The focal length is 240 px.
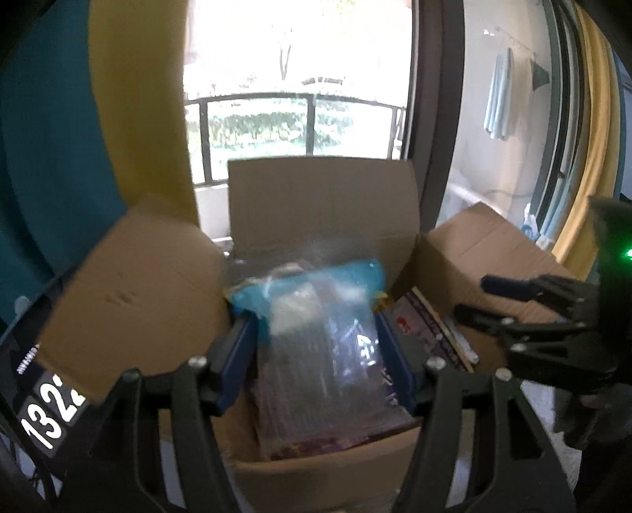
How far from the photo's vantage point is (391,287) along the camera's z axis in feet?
1.25

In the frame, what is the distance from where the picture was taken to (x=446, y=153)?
0.33 m

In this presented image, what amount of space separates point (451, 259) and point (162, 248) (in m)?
0.33

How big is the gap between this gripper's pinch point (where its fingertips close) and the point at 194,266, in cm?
13.7

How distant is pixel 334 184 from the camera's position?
1.012ft

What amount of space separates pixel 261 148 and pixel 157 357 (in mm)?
1570

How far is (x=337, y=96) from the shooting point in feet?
4.76

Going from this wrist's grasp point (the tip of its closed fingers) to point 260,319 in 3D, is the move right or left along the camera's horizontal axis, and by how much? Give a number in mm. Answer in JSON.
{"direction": "left", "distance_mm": 25}

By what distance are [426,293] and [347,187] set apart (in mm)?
190

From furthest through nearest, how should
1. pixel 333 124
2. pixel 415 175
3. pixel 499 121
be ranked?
1. pixel 333 124
2. pixel 499 121
3. pixel 415 175

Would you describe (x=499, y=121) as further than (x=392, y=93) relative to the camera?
No

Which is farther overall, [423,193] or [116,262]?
[423,193]

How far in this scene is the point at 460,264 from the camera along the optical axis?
10.75 inches

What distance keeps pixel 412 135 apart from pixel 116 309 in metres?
0.44

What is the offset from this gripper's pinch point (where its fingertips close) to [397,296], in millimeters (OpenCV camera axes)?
(141, 34, 257)

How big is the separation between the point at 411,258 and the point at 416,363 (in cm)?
30.5

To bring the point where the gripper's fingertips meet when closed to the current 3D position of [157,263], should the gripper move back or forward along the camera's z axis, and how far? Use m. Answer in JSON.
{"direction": "forward", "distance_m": 0.033}

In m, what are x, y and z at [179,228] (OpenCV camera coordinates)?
(-0.136, -0.028, 0.219)

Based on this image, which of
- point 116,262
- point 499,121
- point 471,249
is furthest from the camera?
point 499,121

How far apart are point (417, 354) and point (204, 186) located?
1.62 m

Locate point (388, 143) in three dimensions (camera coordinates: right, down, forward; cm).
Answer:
(59.2, -88.6, 171.0)

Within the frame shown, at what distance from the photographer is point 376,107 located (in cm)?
155.2

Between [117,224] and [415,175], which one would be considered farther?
[415,175]

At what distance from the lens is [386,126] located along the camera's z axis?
1.65m

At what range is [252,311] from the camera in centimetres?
11.2

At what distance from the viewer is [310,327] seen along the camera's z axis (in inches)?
4.28

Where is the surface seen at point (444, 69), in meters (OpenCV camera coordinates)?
(0.202, -0.287, 0.250)
